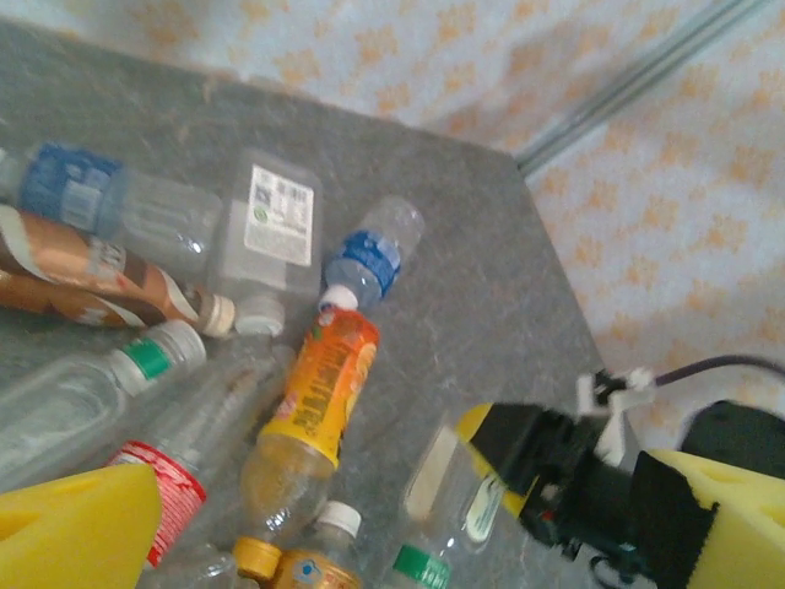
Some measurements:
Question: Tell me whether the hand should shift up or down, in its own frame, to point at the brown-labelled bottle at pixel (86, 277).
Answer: Down.

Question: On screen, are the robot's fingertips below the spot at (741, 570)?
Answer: No.

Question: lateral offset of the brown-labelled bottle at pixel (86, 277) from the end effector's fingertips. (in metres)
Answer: 0.192 metres to the left.

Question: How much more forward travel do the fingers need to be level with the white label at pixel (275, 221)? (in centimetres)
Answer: 32.9 centimetres.

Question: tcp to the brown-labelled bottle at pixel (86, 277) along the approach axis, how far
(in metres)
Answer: 0.202 metres.

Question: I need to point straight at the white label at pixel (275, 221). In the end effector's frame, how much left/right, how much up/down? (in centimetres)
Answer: 10.2 centimetres to the left, 5.1 centimetres down.

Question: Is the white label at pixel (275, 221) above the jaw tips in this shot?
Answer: Yes.

